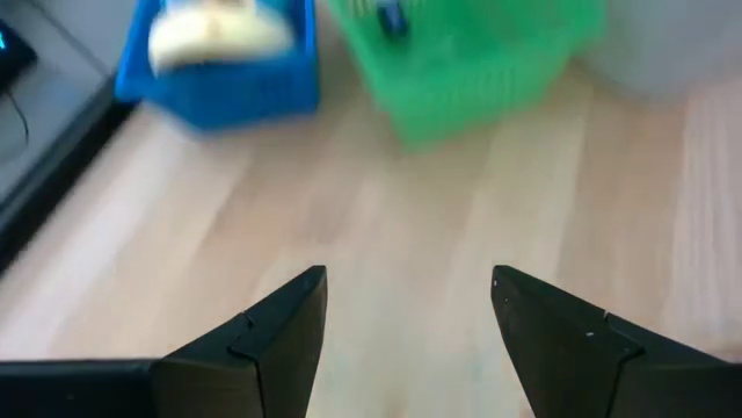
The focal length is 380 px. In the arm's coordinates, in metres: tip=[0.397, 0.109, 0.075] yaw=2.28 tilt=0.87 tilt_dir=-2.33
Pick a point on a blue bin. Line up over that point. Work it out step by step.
Blue bin: at (223, 96)
Where the gripper would land: (417, 334)
Error right in the picture ~ -0.103 m
Error up in the picture ~ 0.128 m
Picture right, in the arm's axes = (cos(yaw), sin(yaw)) = (cos(2.28), sin(2.28)) = (-0.651, 0.759)
Picture up, in the arm's axes = (-sin(yaw), cos(yaw)) = (-0.759, -0.651)
Move = error right * picture right + error up * picture up = -0.103 * (-0.651, 0.759) + 0.128 * (-0.759, -0.651) = (-0.030, -0.162) m
Target = tip + move = (0.397, 0.109) + (-0.030, -0.162) = (0.367, -0.053) m
Length of the move = sqrt((-0.030)**2 + (-0.162)**2) = 0.165 m
Lined up already (within 0.02 m)? 0.165 >= 0.02, so no
